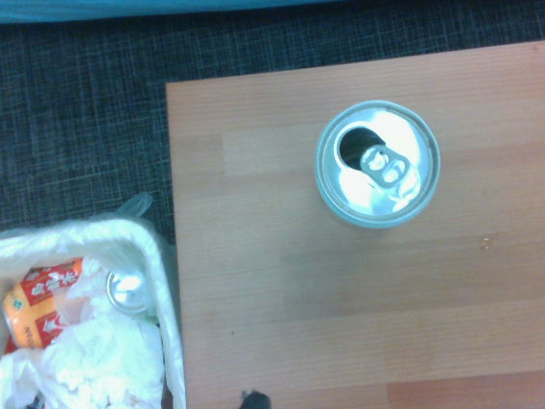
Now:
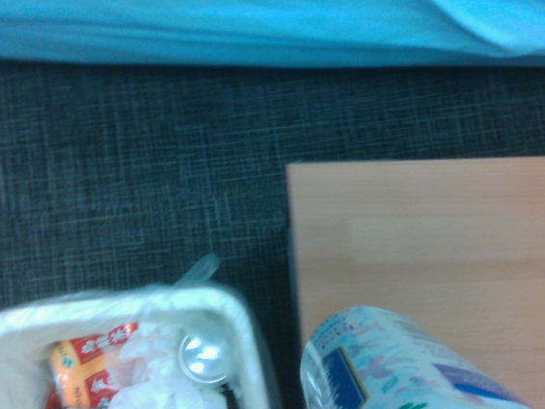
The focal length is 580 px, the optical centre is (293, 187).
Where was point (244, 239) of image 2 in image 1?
hidden
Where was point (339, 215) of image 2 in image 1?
[212, 130]
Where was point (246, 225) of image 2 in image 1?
hidden
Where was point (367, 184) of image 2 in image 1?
[237, 99]
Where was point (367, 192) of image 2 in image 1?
[238, 106]
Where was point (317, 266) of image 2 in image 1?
[193, 180]
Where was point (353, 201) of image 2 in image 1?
[225, 116]
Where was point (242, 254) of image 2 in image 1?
hidden
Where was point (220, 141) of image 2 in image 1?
hidden
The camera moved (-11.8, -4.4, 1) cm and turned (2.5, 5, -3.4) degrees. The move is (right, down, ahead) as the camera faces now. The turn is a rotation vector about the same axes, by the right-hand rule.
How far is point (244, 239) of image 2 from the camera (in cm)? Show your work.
Same point in image 1: hidden, so can't triangulate
Depth by eye ≈ 85.0 cm
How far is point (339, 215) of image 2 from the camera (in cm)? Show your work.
Same point in image 1: (212, 130)
Lens distortion: small
Without the rotation = (212, 130) rotated by (-2.5, -5, 3.4) degrees = (163, 148)
Disparity in x = 163 - 339 = -176 px
Pixels from centre = 163 - 293 = -130 px
Depth = (focal length * move right - pixels from centre * move ahead) / disparity = (580 * (-11.8) - (-130) * 1) / (-176) = (-6844 - (-130)) / (-176) = -6714 / (-176) = 38.1 cm
